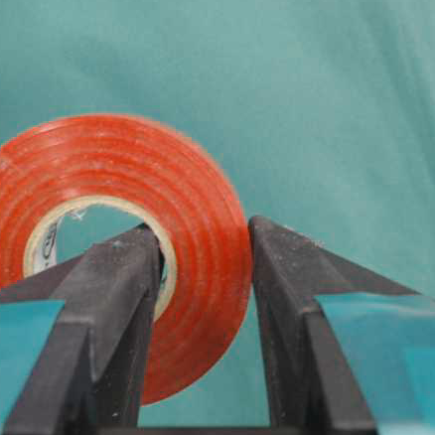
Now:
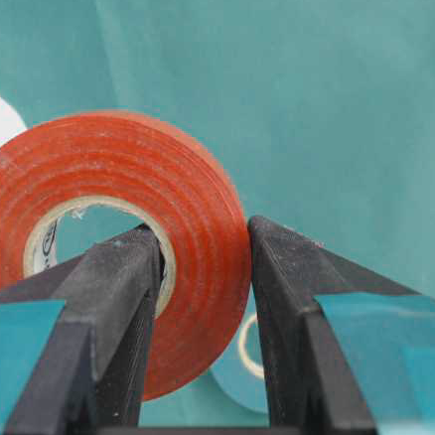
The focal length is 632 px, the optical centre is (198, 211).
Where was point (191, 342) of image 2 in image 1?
moved
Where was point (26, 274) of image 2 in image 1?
moved
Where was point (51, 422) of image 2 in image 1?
on the gripper
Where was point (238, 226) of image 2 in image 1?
moved
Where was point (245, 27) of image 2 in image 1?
out of view
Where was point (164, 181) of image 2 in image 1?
moved
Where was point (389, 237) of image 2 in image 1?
out of view
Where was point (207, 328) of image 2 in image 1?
moved
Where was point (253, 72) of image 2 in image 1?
out of view
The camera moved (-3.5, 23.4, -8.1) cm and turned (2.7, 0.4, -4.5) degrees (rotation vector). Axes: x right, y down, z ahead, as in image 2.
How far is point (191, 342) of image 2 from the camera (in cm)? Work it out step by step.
In image 1: it moved, so can't triangulate
Depth ≈ 15.2 cm
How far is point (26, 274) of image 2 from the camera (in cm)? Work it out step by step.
In image 1: it moved, so can't triangulate
Depth ≈ 14.5 cm
